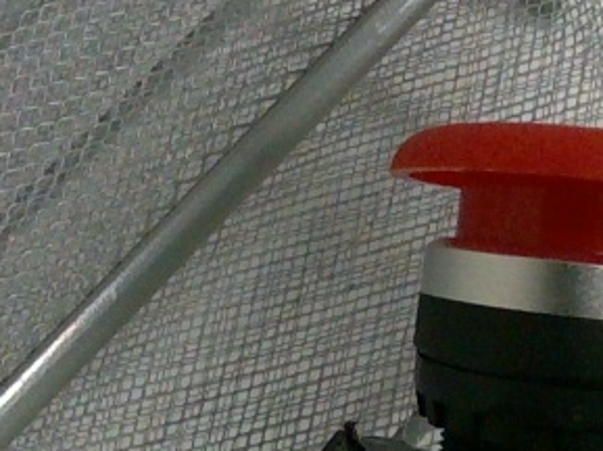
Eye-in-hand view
Report the depth value at the button at [566, 353]. Give it in centimeters. Just the number. Not visible? Then just say N/A.

7.3

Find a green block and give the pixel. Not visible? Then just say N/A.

N/A

